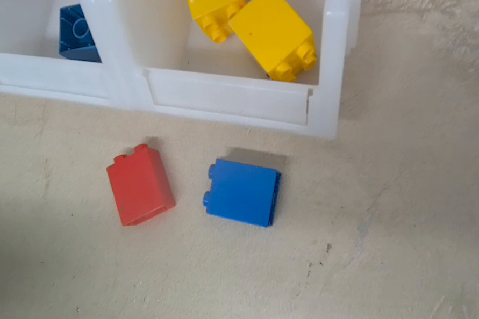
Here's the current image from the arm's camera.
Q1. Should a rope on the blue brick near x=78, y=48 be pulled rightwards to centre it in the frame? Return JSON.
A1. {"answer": "yes"}

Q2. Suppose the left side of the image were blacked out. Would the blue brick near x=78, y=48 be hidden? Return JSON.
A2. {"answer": "yes"}

